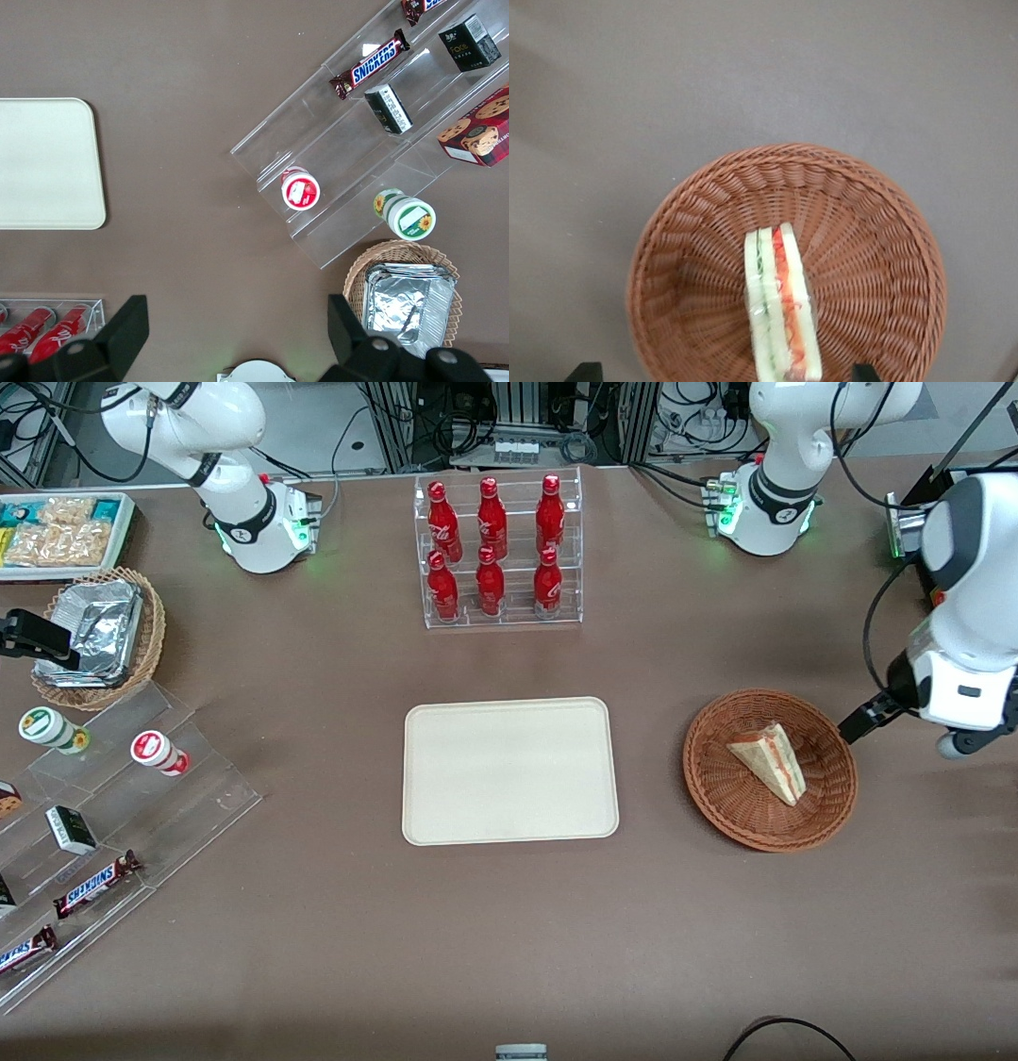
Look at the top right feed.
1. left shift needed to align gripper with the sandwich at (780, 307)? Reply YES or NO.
NO
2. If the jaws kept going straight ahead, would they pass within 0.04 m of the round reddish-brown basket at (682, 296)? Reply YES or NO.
NO
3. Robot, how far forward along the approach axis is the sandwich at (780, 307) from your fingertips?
about 0.183 m
